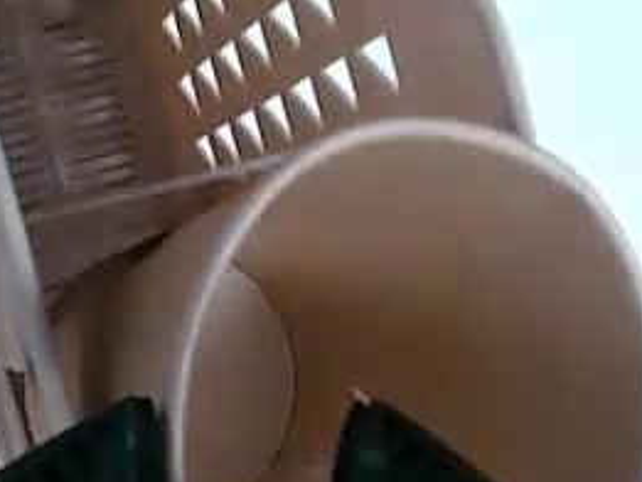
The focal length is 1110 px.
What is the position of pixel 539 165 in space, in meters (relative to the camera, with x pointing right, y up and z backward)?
(0.029, 0.010, -0.155)

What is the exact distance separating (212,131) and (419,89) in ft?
0.286

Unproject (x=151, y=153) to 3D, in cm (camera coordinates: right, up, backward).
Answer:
(-4.5, 2.3, -29.5)

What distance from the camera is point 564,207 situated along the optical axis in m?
0.160

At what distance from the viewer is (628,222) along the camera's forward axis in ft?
1.171

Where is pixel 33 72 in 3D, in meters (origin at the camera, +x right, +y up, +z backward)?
(-0.075, 0.044, -0.286)

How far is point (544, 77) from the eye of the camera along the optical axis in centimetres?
35.0

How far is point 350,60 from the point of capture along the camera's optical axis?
21.6cm

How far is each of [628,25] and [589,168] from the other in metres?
0.048

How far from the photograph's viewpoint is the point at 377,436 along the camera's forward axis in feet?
0.410

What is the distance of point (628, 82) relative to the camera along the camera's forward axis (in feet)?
1.181

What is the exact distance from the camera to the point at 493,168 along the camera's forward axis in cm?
15.6

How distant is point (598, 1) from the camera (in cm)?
35.8

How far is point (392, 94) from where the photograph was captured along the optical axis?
206 millimetres
